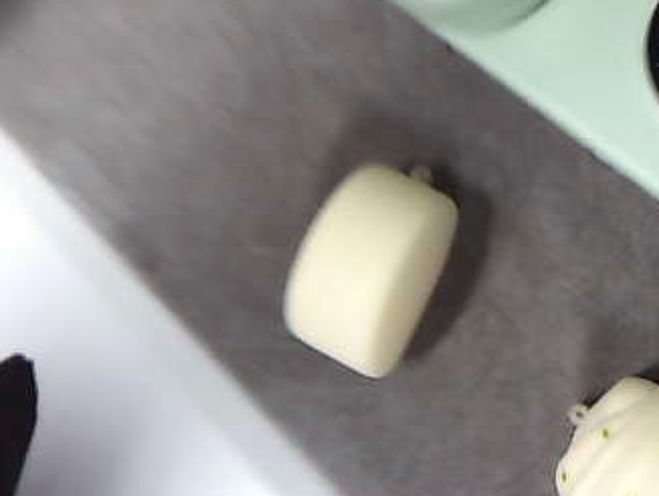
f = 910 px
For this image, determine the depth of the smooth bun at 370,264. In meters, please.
0.283 meters
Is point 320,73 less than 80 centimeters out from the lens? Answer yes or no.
yes
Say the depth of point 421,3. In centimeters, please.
24.0 centimeters
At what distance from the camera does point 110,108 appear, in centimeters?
38.1 centimeters
